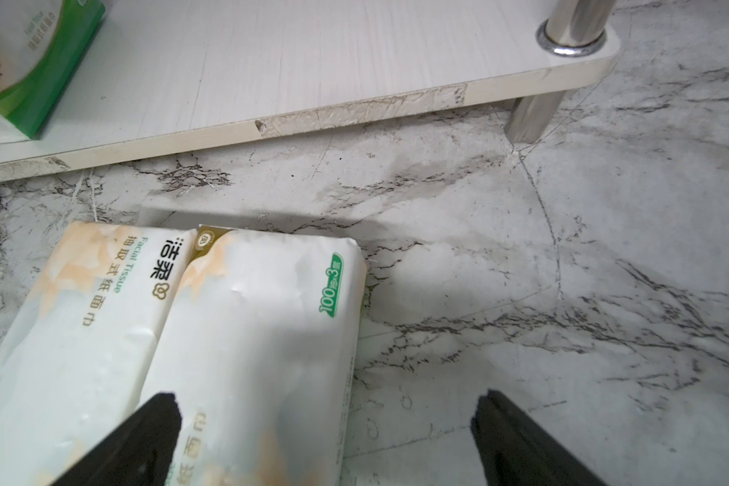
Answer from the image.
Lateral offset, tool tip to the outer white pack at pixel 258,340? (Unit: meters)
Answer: 0.030 m left
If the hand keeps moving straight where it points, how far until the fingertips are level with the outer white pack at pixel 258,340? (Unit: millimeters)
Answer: 39 mm
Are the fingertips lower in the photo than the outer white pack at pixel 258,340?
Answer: yes
